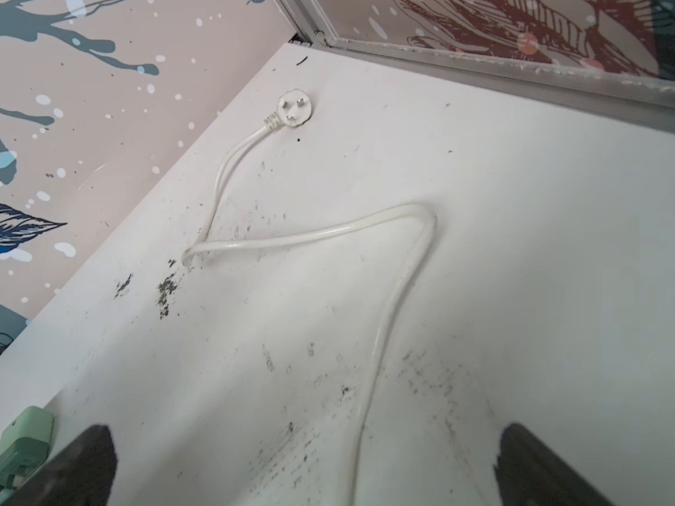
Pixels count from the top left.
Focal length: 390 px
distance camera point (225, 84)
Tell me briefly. Approximately 53.2 centimeters.
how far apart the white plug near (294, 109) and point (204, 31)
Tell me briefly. ~24.0 centimeters
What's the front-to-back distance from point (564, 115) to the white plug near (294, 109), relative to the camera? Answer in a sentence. The white plug near (294, 109) is 14.4 centimeters farther back.
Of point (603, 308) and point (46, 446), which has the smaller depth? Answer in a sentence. The nearer one is point (603, 308).
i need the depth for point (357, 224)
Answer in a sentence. The depth is 26.2 centimeters.
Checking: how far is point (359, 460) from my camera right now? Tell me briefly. Depth: 18.9 centimeters.
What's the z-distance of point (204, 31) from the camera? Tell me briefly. 49.0 centimeters, roughly.
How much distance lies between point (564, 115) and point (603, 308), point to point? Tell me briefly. Somewhere around 10.6 centimeters.
